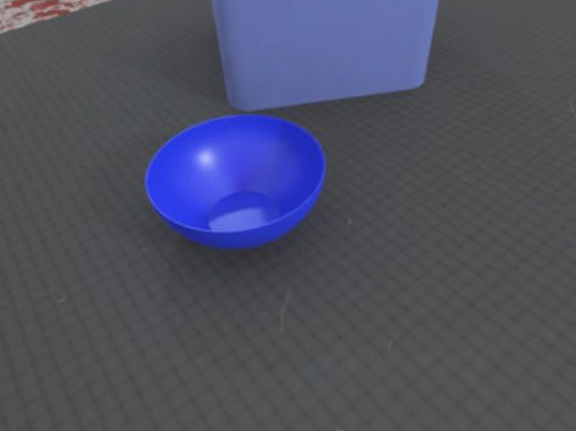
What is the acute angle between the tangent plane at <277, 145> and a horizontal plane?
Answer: Approx. 61 degrees
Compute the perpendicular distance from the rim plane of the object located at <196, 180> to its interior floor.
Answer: Approx. 6 cm
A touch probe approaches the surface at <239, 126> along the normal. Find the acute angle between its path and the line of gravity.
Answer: Approx. 78 degrees
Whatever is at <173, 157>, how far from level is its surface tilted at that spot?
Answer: Approx. 72 degrees
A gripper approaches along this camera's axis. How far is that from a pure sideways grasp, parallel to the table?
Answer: Approx. 46 degrees
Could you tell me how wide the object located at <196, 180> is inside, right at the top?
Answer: Approx. 14 cm
